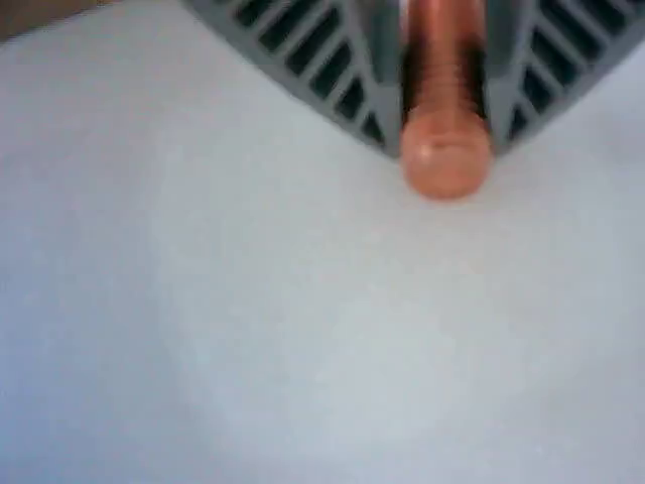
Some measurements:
From where the picture was taken, the point at x=35, y=169 is about 0.127 metres away.
From the lens, the point at x=173, y=204 is about 0.127 metres away.
In this image, the depth of the point at x=170, y=264 is roughly 0.136 metres.
Looking through the camera, the point at x=261, y=134 is about 0.118 metres away.
